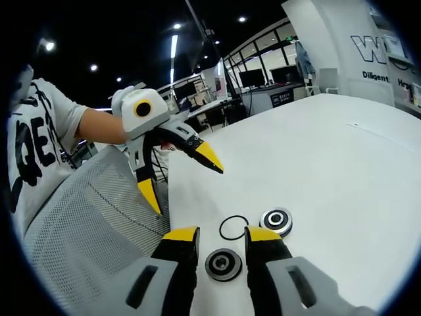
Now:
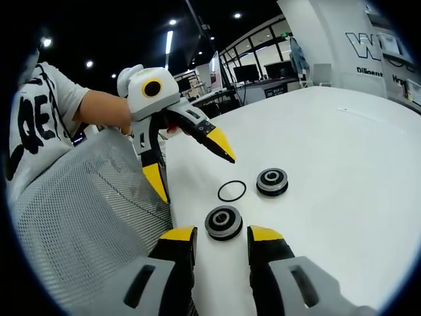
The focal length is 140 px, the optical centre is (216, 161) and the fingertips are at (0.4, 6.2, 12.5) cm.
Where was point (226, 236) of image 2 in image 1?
[227, 279]
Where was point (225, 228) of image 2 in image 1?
[226, 273]
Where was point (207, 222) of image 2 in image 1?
[207, 266]
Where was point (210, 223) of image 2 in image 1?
[211, 267]
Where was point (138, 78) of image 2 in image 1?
[130, 99]
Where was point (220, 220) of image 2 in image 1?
[220, 266]
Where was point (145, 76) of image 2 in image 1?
[136, 98]
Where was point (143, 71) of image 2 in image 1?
[134, 92]
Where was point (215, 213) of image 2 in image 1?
[215, 257]
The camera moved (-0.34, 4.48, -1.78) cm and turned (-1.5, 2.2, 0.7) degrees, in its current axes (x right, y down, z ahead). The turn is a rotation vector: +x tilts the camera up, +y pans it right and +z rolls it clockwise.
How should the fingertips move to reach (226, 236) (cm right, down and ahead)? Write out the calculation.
In image 1: (227, 279)
Lens distortion: too large to triangulate
Estimated depth ≈ 12.9 cm
Right of the camera ≈ 1.0 cm
Down from the camera ≈ 7.7 cm
From the fingertips = (right, down, depth) − fingertips = (1.0, 7.7, 12.9) − (0.4, 6.2, 12.5) = (0.6, 1.5, 0.4) cm
Would the fingertips close on that exact spot? maybe
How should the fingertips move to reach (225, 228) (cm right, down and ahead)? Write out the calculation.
In image 1: (226, 273)
Lens distortion: too large to triangulate
Estimated depth ≈ 13.3 cm
Right of the camera ≈ 0.9 cm
Down from the camera ≈ 7.0 cm
From the fingertips = (right, down, depth) − fingertips = (0.9, 7.0, 13.3) − (0.4, 6.2, 12.5) = (0.5, 0.8, 0.8) cm
Would the fingertips close on that exact spot? maybe
